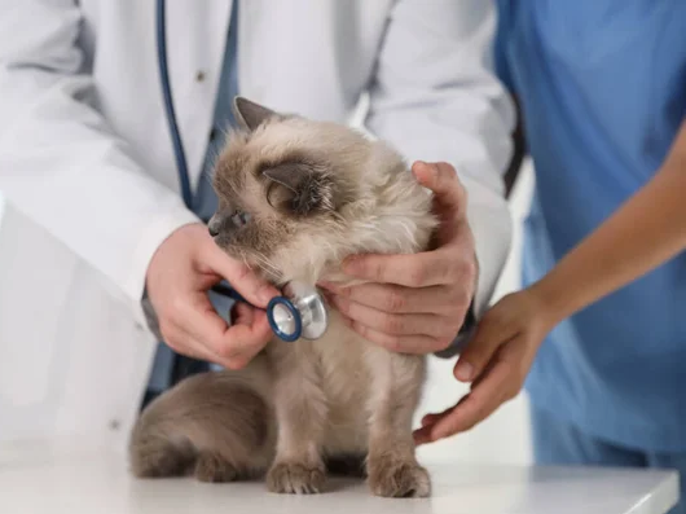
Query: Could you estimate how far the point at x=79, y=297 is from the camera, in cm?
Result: 110.1
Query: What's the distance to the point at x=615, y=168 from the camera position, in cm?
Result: 119.9
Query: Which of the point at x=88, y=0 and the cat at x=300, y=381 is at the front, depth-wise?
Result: cat at x=300, y=381
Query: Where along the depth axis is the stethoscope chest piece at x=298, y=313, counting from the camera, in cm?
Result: 85.5
